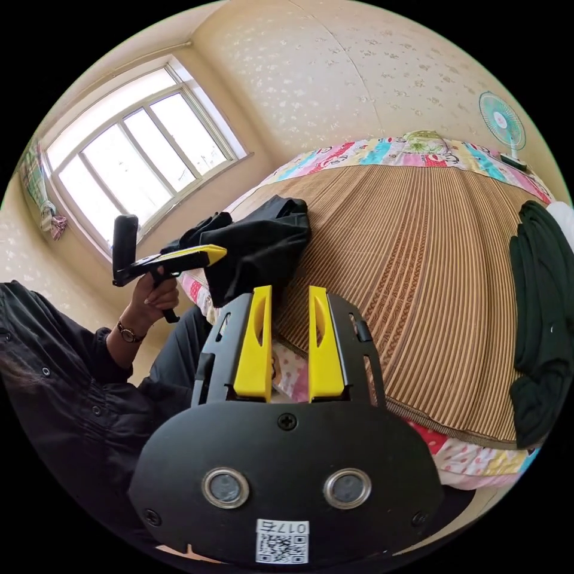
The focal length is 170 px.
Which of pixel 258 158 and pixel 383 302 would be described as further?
pixel 258 158

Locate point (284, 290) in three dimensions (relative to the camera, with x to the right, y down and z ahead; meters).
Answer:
(-0.007, -0.009, 0.338)

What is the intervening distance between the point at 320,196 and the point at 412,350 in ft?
1.925

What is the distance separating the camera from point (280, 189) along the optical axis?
0.838 m

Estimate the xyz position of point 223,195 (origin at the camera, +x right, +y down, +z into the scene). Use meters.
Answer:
(-0.651, -0.997, 1.452)

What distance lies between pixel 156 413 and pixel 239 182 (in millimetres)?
1935

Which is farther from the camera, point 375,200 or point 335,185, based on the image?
point 335,185

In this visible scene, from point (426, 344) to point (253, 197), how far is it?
46.15 inches

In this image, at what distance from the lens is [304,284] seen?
0.329m

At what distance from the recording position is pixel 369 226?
13.82 inches

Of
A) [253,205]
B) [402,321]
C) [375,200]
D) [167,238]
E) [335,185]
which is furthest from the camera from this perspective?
[167,238]

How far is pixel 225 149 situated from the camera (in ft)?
4.857

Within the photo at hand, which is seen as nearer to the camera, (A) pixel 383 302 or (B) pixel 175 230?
(A) pixel 383 302

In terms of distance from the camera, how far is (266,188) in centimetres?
100.0

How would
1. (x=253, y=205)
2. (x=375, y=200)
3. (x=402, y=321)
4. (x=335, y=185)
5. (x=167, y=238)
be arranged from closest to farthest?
1. (x=402, y=321)
2. (x=375, y=200)
3. (x=335, y=185)
4. (x=253, y=205)
5. (x=167, y=238)

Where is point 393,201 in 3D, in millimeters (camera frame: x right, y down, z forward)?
(293, -258, 370)

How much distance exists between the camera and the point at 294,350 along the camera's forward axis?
9.90 inches

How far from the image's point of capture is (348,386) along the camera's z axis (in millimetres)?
62

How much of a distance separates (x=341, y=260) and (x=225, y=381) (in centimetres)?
31.5

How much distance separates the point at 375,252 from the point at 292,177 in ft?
2.936

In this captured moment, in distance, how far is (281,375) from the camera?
0.797 ft

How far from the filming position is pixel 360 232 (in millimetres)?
352

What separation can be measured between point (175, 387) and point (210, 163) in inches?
86.48
